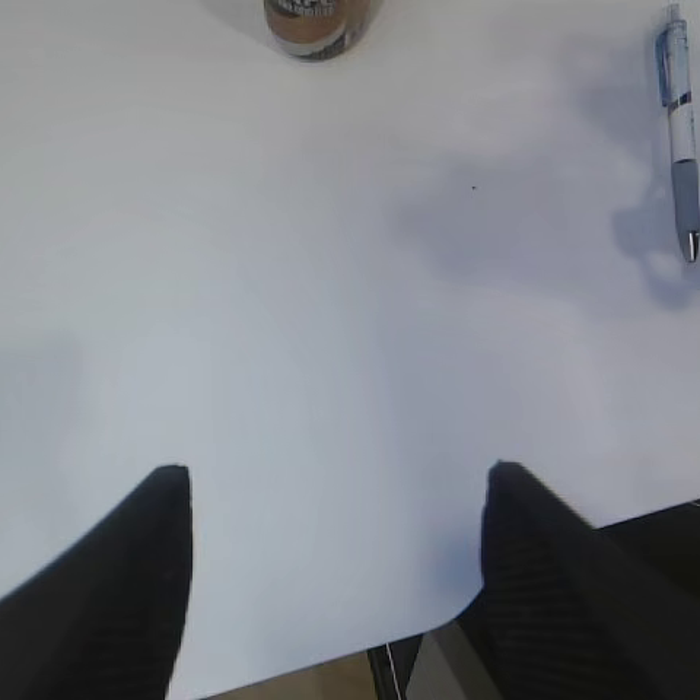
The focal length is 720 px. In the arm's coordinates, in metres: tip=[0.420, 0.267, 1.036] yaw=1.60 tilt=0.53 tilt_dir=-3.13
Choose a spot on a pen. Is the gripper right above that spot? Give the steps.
Pen: pixel (671, 43)
Spot straight below the gripper: (326, 465)
Gap right in the picture ≈ 0.191 m
Gap up in the picture ≈ 0.234 m
Picture right, in the arm's axes = (cos(yaw), sin(yaw)) = (cos(1.60), sin(1.60)) = (-0.029, 1.000)
Picture up, in the arm's axes = (-sin(yaw), cos(yaw)) = (-1.000, -0.029)
Move = gap right × picture right + gap up × picture up = 0.191 × (-0.029, 1.000) + 0.234 × (-1.000, -0.029) = (-0.240, 0.184) m
Target = tip + move = (0.420, 0.267) + (-0.240, 0.184) = (0.180, 0.451) m
Distance to move = √((-0.240)² + 0.184²) = 0.302 m
Lined up (within 0.02 m)? 0.302 ≥ 0.02, so no
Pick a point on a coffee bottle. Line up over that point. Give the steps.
Coffee bottle: pixel (315, 29)
Spot straight below the gripper: (326, 465)
Gap right in the picture ≈ -0.007 m
Gap up in the picture ≈ 0.223 m
Picture right, in the arm's axes = (cos(yaw), sin(yaw)) = (cos(1.60), sin(1.60)) = (-0.029, 1.000)
Picture up, in the arm's axes = (-sin(yaw), cos(yaw)) = (-1.000, -0.029)
Move = gap right × picture right + gap up × picture up = -0.007 × (-0.029, 1.000) + 0.223 × (-1.000, -0.029) = (-0.223, -0.013) m
Target = tip + move = (0.420, 0.267) + (-0.223, -0.013) = (0.197, 0.254) m
Distance to move = √((-0.223)² + (-0.013)²) = 0.223 m
Lined up before moving (within 0.02 m)? 0.223 ≥ 0.02, so no
